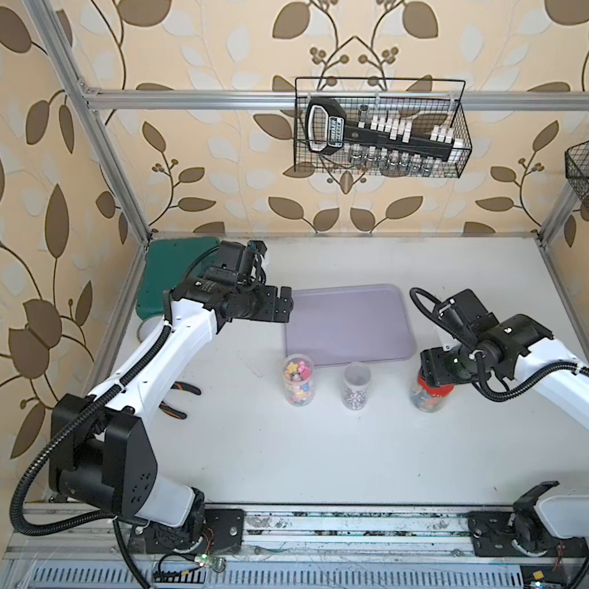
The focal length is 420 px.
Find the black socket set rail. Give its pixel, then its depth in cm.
(376, 143), 87.3 cm
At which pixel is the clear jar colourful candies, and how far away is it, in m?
(298, 369), 0.866 m
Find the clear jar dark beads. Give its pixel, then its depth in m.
(356, 379), 0.865 m
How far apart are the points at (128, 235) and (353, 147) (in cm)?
70.6
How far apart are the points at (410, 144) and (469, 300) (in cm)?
36.0
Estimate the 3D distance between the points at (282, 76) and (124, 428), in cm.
77.0
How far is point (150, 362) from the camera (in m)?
0.487
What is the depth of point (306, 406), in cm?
90.3
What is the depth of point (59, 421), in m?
0.430
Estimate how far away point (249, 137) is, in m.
1.022
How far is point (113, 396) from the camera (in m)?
0.445
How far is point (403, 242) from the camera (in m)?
1.218
